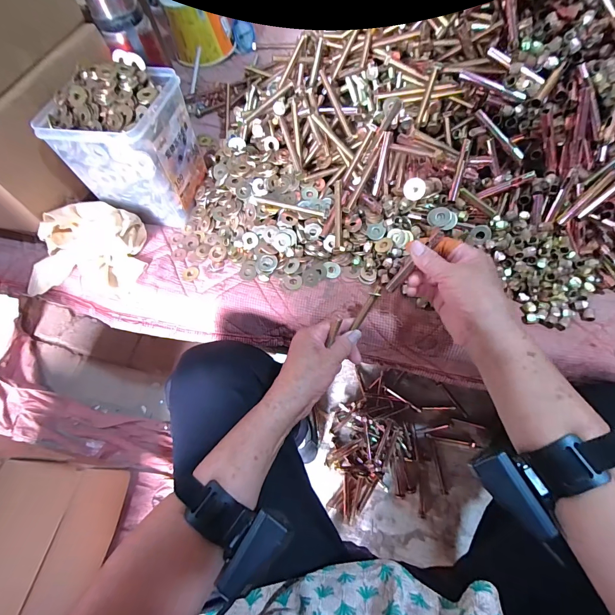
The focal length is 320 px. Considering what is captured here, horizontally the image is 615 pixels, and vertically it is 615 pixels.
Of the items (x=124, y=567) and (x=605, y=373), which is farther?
(x=605, y=373)

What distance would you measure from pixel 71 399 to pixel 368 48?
3.409 ft

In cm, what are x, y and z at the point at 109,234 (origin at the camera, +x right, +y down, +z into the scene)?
(-28.4, -10.5, 46.5)

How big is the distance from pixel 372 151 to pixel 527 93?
0.188m

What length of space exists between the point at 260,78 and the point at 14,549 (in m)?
0.914

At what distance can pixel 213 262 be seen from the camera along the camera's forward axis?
0.479 m

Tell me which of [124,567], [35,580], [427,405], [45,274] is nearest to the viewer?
[124,567]

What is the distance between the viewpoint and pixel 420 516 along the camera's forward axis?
69.9cm

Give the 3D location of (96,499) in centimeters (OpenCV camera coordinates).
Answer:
(-42.8, 39.1, 65.9)

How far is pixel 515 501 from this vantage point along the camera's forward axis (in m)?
0.268

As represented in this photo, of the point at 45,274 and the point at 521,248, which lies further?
the point at 45,274

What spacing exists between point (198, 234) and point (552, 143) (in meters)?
0.484

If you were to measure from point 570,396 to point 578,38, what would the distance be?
400 millimetres

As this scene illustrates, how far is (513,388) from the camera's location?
11.05 inches

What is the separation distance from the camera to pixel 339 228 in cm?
45.2

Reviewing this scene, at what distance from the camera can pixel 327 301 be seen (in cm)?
43.5

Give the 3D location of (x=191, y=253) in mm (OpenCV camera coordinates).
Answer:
(-176, -83, 495)

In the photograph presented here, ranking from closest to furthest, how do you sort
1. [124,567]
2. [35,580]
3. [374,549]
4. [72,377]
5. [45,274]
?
[124,567], [45,274], [35,580], [374,549], [72,377]

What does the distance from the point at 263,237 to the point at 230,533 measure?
13.87 inches

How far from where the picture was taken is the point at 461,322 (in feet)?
1.040

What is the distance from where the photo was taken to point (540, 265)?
1.305ft

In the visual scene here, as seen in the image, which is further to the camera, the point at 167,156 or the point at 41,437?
the point at 41,437

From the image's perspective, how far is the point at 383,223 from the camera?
1.487ft
